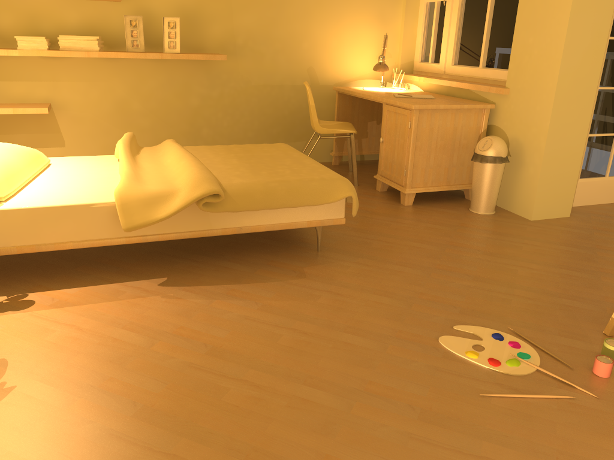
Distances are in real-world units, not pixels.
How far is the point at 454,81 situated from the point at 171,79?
230cm

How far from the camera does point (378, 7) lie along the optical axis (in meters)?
4.82

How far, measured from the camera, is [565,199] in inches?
145

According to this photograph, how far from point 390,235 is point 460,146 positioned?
1091 millimetres

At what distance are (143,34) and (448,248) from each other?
2.80m

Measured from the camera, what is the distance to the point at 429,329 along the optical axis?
7.22 ft

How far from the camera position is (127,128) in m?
4.41

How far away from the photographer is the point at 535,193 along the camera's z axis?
11.7 ft

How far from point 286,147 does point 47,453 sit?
8.05 feet

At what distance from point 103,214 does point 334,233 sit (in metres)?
1.38

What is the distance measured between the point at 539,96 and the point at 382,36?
6.28ft

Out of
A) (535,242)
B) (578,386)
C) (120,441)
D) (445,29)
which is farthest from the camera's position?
(445,29)

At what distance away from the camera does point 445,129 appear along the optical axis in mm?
3788

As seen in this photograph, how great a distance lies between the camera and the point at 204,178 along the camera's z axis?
252cm

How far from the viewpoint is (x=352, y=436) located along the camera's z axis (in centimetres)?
159

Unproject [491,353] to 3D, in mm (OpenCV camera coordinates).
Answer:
(707, 473, 2032)

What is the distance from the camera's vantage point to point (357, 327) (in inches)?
86.4

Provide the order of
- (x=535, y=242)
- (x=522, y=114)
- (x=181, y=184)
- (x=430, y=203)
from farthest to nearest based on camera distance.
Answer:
(x=430, y=203) > (x=522, y=114) > (x=535, y=242) > (x=181, y=184)

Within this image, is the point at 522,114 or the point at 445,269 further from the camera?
the point at 522,114

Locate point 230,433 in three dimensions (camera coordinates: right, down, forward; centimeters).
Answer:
(-23, 61, 158)

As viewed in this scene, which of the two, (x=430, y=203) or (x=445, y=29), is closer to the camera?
(x=430, y=203)

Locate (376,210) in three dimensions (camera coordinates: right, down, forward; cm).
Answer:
(49, -14, 373)

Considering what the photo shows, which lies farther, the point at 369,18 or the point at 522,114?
the point at 369,18
